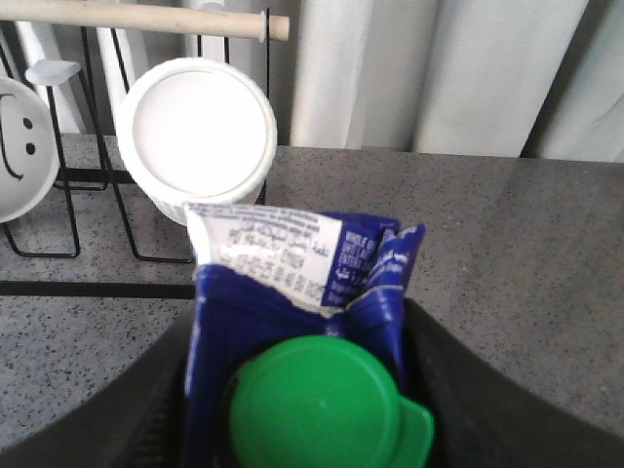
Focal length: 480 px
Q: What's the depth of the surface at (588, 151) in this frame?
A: Approx. 51.7 cm.
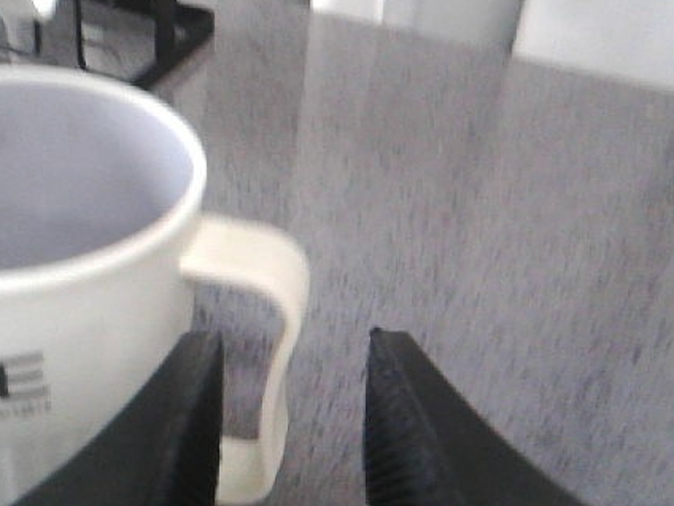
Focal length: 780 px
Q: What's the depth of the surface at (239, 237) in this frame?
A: Approx. 16.8 cm.
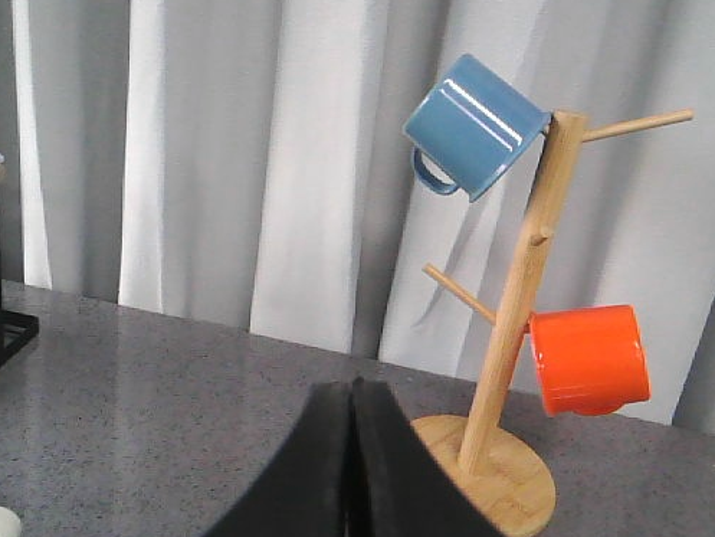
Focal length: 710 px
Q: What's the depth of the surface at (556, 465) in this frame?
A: Approx. 59.4 cm.
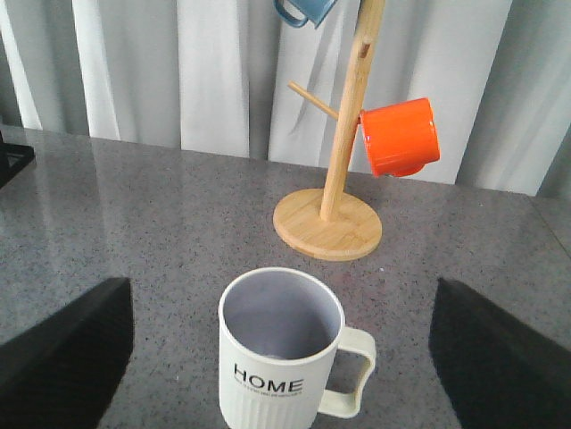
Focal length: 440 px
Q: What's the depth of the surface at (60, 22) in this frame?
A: Approx. 60.4 cm.
